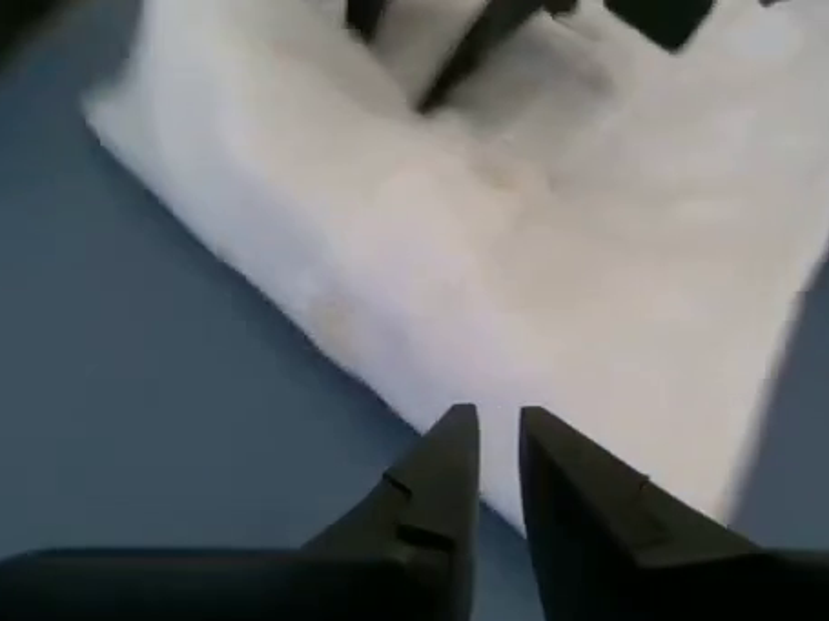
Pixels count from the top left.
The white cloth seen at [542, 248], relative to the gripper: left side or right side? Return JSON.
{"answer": "right"}
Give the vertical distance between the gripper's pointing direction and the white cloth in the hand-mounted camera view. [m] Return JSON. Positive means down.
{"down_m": -0.003}
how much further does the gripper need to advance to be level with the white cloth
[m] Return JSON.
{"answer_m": 0.139}
